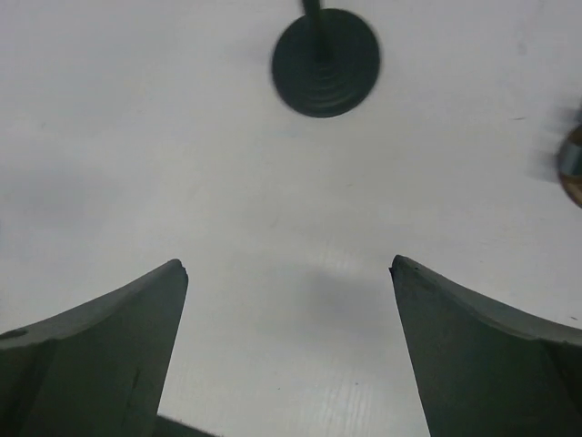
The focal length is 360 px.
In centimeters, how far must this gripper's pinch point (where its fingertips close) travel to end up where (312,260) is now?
19.1

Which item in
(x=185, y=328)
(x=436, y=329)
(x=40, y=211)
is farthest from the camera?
(x=40, y=211)

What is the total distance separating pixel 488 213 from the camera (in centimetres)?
31.1

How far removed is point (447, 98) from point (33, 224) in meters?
0.474

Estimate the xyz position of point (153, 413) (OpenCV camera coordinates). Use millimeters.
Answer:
(-45, 62, 114)

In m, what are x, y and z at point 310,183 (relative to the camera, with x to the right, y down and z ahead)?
(0.018, -0.039, 0.350)

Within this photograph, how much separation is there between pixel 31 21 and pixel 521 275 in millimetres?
638

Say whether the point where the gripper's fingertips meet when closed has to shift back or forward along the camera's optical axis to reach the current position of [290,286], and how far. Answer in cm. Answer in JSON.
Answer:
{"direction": "forward", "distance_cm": 19.0}

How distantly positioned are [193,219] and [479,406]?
0.327 meters

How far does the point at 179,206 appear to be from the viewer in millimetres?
376

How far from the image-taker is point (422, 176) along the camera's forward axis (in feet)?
1.076

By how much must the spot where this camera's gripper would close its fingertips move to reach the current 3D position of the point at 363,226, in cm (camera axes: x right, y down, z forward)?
(6.8, -1.5, 18.4)

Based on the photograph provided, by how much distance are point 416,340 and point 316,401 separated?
0.232 meters

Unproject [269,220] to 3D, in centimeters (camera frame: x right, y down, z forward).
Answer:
(-2.2, -0.3, 35.3)

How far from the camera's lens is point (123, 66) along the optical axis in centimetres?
41.8

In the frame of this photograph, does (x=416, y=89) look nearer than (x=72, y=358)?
No

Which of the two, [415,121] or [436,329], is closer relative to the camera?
[436,329]

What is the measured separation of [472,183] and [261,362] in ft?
0.837

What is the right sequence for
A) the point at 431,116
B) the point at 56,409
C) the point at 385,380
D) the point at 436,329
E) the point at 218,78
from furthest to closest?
1. the point at 218,78
2. the point at 431,116
3. the point at 385,380
4. the point at 436,329
5. the point at 56,409

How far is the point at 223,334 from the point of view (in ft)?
1.137

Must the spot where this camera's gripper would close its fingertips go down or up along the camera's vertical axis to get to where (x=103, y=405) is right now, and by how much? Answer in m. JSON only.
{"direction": "down", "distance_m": 0.026}

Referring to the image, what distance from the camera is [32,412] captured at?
6.4 cm

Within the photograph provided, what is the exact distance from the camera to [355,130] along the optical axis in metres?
0.348

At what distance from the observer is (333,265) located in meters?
0.334

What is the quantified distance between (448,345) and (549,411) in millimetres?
35

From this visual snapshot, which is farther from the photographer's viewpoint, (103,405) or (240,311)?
(240,311)

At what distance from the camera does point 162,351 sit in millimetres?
122
